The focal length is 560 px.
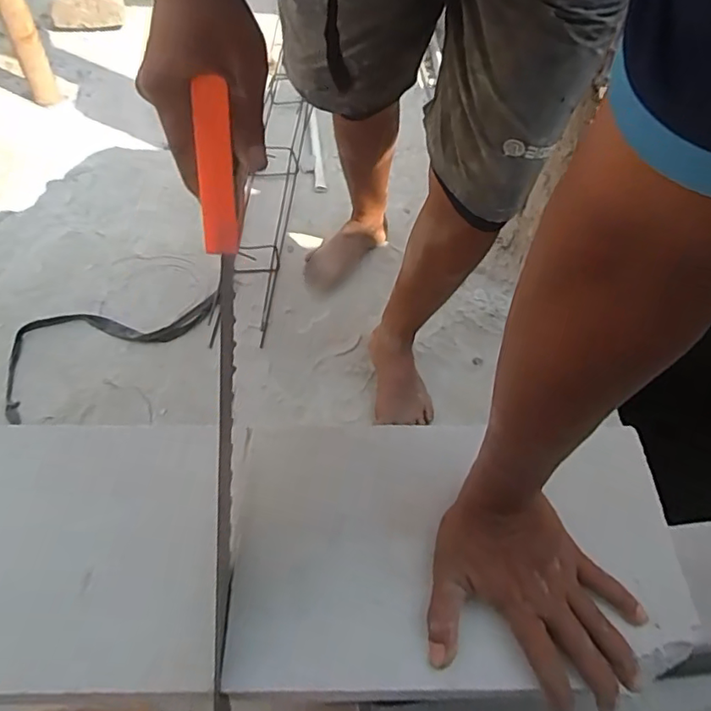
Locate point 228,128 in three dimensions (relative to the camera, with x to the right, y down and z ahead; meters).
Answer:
(-0.079, -0.143, 0.340)

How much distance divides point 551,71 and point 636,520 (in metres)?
0.422

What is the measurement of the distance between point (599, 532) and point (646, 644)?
12.6 centimetres

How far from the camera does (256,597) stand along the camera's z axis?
0.463 meters

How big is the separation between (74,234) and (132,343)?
13.94 inches

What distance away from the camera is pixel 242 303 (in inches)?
44.68

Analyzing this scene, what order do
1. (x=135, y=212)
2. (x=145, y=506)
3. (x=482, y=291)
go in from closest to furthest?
(x=145, y=506) < (x=482, y=291) < (x=135, y=212)

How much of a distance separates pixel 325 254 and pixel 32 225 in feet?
2.208

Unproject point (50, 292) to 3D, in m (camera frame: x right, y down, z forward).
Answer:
(-0.617, -0.134, 1.148)

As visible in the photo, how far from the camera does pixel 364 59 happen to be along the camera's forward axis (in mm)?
671

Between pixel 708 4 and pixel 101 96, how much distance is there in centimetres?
168.1

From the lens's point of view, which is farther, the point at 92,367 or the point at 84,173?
the point at 84,173

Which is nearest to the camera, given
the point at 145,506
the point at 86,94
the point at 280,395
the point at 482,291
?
the point at 145,506

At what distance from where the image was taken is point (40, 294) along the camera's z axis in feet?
3.755

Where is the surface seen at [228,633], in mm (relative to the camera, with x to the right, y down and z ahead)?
(-93, 201, 448)

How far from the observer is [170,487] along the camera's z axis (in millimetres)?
513

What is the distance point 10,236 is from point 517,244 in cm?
110.9

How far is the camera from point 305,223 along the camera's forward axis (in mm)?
1243

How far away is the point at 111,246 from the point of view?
1.224 meters

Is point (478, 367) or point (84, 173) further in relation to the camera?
point (84, 173)

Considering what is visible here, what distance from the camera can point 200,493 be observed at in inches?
20.19

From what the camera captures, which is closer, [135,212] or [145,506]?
[145,506]

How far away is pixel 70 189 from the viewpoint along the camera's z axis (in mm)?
1333
